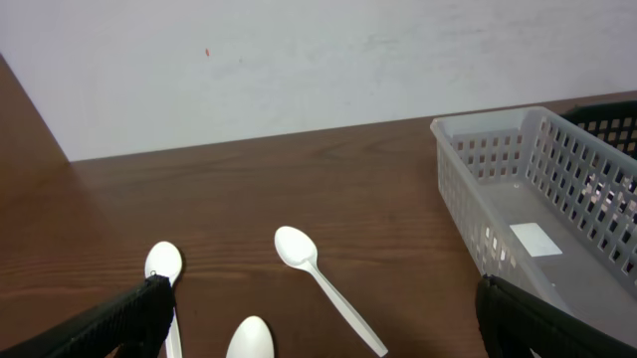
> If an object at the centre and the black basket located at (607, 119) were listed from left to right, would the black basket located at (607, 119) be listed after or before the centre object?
after
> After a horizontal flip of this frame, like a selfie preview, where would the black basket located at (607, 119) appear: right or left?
left
